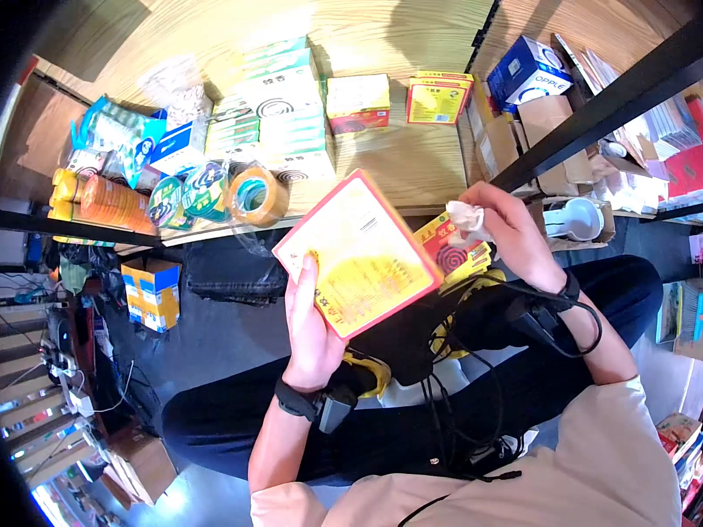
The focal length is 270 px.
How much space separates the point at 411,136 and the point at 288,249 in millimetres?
498

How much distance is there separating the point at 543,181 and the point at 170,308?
1094 mm

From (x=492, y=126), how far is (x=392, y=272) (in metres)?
0.438

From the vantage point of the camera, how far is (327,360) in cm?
28.8

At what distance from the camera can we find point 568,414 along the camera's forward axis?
0.815 feet

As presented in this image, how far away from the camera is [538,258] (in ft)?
0.756

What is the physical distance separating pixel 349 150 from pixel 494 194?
0.449m

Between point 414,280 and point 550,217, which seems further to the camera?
point 550,217

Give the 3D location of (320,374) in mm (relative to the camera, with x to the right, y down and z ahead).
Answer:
(-37, 123, 286)

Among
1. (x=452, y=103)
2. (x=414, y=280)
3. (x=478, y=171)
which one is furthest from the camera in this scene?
(x=478, y=171)

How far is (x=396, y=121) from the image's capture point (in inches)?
24.33

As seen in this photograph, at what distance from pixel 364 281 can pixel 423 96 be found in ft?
1.639

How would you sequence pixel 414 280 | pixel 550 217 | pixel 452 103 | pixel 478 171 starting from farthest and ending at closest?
pixel 478 171
pixel 452 103
pixel 550 217
pixel 414 280

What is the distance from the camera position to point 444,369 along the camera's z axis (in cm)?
64.4

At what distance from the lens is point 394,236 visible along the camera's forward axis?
239 millimetres

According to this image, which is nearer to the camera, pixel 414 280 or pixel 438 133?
pixel 414 280

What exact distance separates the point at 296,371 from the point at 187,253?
73.8 centimetres

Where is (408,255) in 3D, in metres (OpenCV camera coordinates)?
(0.051, -0.007, 0.239)

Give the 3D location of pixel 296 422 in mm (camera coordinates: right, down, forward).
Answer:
(-72, 190, 284)

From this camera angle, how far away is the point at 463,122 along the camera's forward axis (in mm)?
602

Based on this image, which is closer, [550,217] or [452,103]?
[550,217]

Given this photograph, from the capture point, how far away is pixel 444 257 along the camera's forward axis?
0.566 metres

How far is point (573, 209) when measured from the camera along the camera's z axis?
46.0 centimetres
